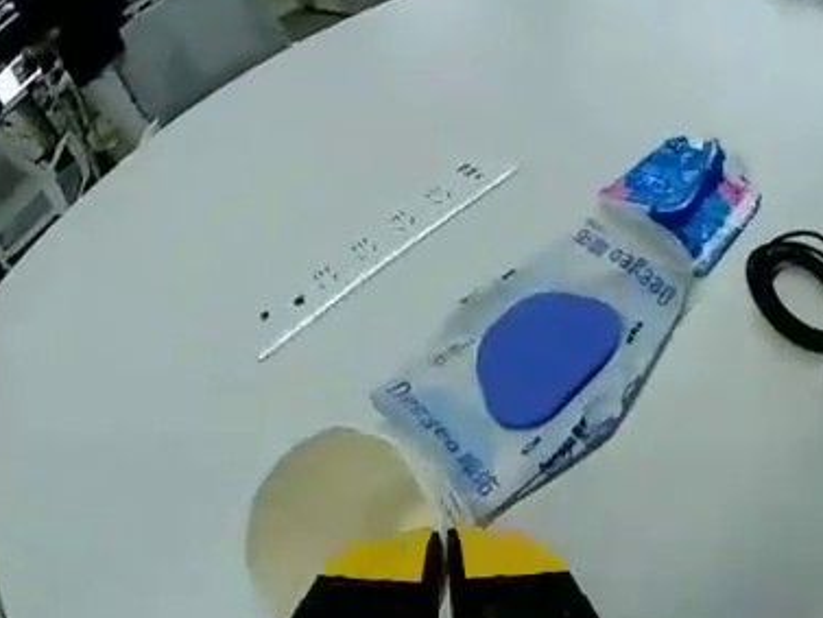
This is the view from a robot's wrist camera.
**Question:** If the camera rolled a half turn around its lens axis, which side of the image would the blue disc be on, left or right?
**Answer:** left

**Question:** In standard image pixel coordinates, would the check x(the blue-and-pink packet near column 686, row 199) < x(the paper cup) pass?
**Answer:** no

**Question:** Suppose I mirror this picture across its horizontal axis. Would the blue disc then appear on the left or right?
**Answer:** right

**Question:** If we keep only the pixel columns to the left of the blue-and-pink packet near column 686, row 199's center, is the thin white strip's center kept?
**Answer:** yes

